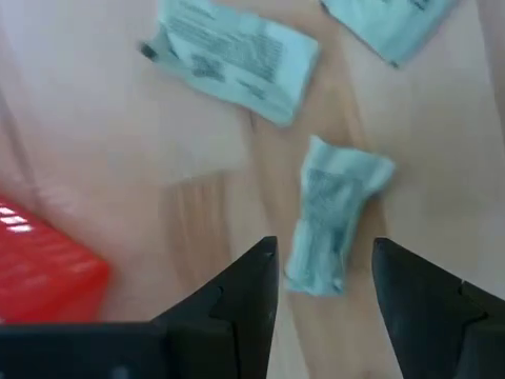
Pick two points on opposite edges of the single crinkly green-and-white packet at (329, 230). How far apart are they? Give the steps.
True size ≈ 5.5 cm
Endpoints: (311, 294), (354, 148)
Size in pixels = √((354 − 311)² + (294 − 148)²) = 152 px
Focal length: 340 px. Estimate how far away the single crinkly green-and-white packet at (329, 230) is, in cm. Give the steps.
Depth = focal length × true size ÷ size in pixels = 340 × 5.5 ÷ 152 = 12.3 cm
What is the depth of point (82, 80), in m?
0.14
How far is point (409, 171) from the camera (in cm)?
11.9
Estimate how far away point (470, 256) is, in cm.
11.9
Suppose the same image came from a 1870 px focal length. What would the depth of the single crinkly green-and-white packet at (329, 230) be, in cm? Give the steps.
Depth = focal length × true size ÷ size in pixels = 1870 × 5.5 ÷ 152 = 67.7 cm
